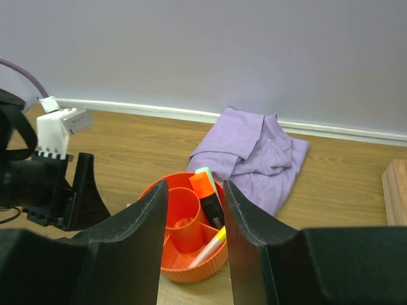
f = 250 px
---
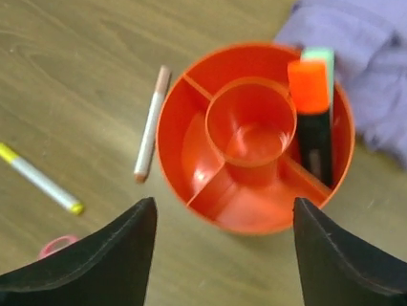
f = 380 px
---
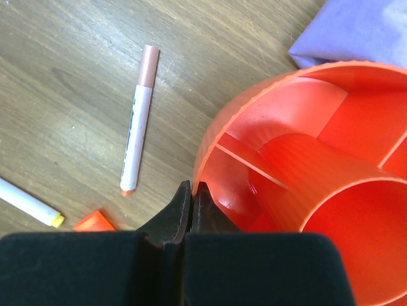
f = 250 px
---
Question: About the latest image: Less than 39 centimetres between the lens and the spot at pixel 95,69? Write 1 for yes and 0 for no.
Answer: 1

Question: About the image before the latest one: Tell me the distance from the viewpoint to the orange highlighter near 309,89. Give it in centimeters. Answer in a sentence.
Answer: From the lens, the orange highlighter near 309,89 is about 25.5 centimetres away.

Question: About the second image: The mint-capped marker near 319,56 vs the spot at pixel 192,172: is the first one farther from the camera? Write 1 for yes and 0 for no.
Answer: 0

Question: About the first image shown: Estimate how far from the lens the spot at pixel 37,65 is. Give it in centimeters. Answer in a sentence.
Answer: The distance from the camera to the spot at pixel 37,65 is 68.1 centimetres.

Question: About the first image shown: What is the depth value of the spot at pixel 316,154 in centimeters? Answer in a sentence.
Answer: The z-distance from the camera to the spot at pixel 316,154 is 50.5 centimetres.

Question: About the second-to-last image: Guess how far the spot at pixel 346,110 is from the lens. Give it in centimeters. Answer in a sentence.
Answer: The distance from the camera to the spot at pixel 346,110 comes out to 27.0 centimetres.

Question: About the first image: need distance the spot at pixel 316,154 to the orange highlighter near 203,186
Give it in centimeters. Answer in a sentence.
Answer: The direct distance between the spot at pixel 316,154 and the orange highlighter near 203,186 works out to 27.7 centimetres.

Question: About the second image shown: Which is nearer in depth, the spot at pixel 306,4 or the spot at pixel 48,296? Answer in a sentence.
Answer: For the spot at pixel 306,4 versus the spot at pixel 48,296, closer to the camera is the spot at pixel 48,296.

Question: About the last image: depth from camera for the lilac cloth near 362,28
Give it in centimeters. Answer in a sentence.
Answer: The z-distance from the camera to the lilac cloth near 362,28 is 15.4 centimetres.

